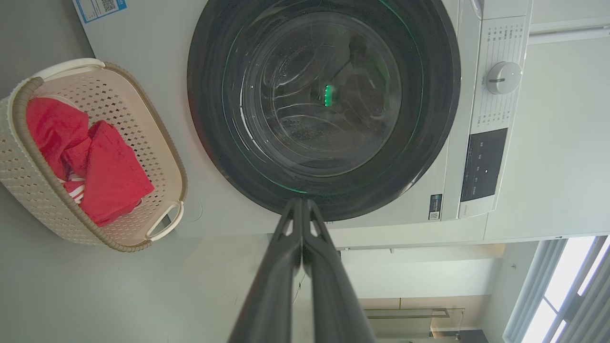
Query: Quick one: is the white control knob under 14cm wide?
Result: yes
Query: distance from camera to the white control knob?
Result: 40.7cm
